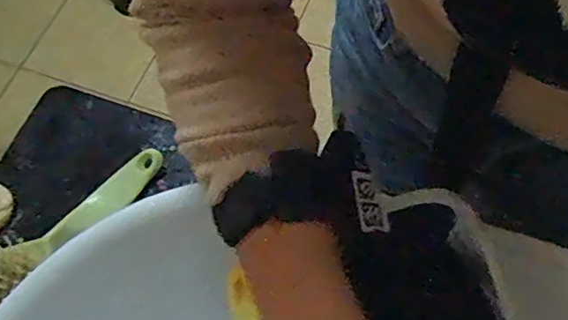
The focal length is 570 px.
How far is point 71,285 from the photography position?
39.7 centimetres

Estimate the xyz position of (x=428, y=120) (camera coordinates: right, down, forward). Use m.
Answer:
(0.101, -0.027, 0.387)

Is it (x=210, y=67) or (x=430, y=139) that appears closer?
(x=210, y=67)

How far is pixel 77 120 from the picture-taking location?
0.50 meters

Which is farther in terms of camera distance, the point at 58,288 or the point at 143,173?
the point at 143,173

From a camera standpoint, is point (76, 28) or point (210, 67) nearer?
point (210, 67)

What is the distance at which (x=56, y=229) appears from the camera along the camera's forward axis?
44.0 centimetres

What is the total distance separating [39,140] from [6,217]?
6.8 cm

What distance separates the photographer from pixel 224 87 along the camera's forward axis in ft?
0.94

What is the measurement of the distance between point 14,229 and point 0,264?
43 mm

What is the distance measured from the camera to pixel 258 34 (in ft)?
0.97

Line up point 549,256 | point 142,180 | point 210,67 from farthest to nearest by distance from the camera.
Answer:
point 142,180 → point 549,256 → point 210,67

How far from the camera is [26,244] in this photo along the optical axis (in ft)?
1.44

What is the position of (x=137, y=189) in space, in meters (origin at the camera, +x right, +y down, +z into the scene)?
(-0.113, 0.024, 0.460)

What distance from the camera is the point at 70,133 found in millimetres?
498

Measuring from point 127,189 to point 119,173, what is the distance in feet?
0.05

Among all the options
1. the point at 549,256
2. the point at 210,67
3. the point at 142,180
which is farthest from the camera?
the point at 142,180

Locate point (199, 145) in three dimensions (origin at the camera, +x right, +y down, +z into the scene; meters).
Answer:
(-0.042, -0.007, 0.295)

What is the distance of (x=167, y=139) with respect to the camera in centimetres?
48.1

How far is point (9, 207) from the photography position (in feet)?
1.54

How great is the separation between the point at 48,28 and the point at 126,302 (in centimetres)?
129.7

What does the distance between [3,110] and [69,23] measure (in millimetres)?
278

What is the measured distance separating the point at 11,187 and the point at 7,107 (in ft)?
3.78
